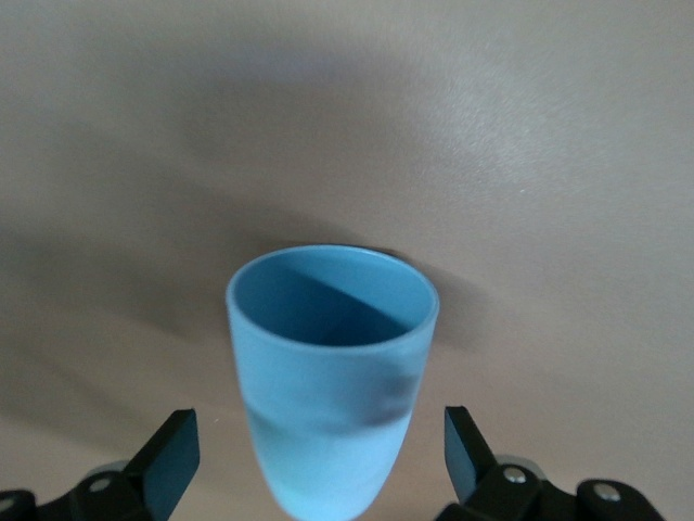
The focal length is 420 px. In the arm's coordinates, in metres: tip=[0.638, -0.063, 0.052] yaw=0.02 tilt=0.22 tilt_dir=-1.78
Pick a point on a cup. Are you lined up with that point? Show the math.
Cup: at (331, 320)
Going straight down, the gripper lands at: (322, 415)
Gap right in the picture ≈ 0.000 m
Gap up in the picture ≈ 0.020 m
Picture right, in the arm's axes = (cos(yaw), sin(yaw)) = (cos(0.02), sin(0.02)) = (1.000, 0.020)
Picture up, in the arm's axes = (-sin(yaw), cos(yaw)) = (-0.020, 1.000)
Move = gap right × picture right + gap up × picture up = 0.000 × (1.000, 0.020) + 0.020 × (-0.020, 1.000) = (0.000, 0.020) m
New position = tip + move = (0.638, -0.063) + (0.000, 0.020) = (0.638, -0.043) m
Distance to move = √(0.000² + 0.020²) = 0.02000 m
Lined up (within 0.02 m)? 0.02000 ≥ 0.02, so no
